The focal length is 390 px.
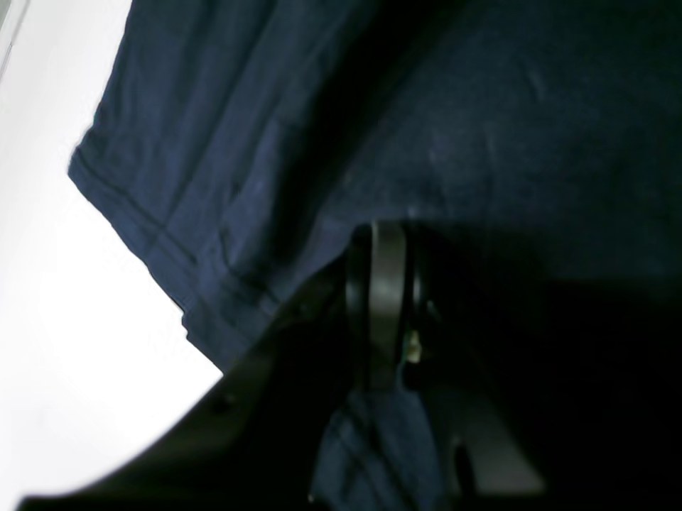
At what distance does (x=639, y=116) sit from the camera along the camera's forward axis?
93 mm

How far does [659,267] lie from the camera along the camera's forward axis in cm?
9.1

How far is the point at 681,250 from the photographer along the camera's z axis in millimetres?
88

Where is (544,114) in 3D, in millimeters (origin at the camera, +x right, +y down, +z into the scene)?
(57, -39, 102)

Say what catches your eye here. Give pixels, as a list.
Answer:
- stitched hem (155, 242)

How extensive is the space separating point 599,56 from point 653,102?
0.019 meters

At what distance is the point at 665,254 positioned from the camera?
90 mm

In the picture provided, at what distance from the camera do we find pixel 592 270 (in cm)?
9.5

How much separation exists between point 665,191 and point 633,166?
1.0 cm

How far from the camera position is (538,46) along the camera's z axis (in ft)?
0.344

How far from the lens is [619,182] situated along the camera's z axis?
0.314ft

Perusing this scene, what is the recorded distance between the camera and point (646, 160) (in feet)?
0.304

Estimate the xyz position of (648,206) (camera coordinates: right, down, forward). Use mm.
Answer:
(80, -13, 92)
